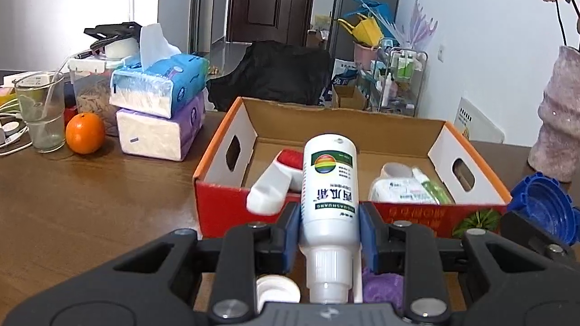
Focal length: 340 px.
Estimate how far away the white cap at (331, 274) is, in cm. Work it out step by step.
Actual size ≈ 1.8 cm
Endpoints: (306, 275), (352, 274)
Size in pixels = √((352 − 306)² + (275 − 274)²) = 46 px
Depth = focal length × actual size / size in pixels = 340 × 1.8 / 46 = 13.3 cm
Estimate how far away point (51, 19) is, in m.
2.170
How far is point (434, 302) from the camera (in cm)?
6.2
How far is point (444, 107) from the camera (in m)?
1.720
